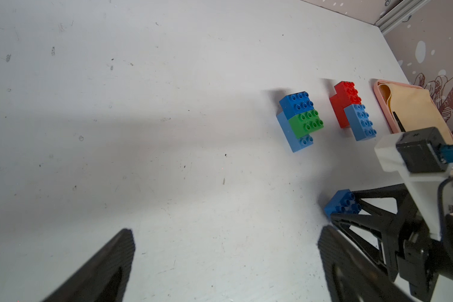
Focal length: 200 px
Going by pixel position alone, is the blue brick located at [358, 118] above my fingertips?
yes
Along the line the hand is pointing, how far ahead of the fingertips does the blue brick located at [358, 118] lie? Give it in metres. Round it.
0.27 m
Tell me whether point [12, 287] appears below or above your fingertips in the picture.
below
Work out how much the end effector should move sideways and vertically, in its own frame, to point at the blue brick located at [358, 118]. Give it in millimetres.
247 mm right / 76 mm down
